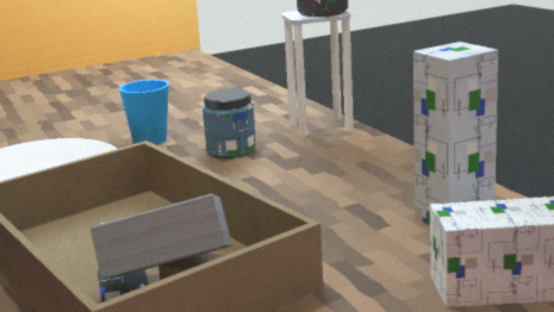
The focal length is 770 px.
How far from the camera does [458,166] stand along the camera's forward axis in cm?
91.3

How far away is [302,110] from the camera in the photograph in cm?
129.3

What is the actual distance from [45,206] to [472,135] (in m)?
0.554

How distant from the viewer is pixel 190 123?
141.7 cm

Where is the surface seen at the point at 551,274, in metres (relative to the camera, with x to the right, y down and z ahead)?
(0.266, 0.115, 0.783)

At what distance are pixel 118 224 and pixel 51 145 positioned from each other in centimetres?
52.0

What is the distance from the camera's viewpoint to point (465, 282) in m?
0.782

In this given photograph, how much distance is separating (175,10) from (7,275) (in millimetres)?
1225

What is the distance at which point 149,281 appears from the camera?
0.859m

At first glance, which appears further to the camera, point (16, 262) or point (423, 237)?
point (423, 237)

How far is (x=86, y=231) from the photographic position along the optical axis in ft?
3.246

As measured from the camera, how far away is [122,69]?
6.127 feet

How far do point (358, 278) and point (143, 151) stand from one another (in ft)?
1.278

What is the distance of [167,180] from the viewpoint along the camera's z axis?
1057 millimetres

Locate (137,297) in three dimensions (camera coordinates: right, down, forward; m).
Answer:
(-0.125, 0.127, 0.692)

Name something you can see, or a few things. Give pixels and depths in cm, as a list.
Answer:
- cup [147, 110]: 127.5 cm
- box [454, 125]: 89.3 cm
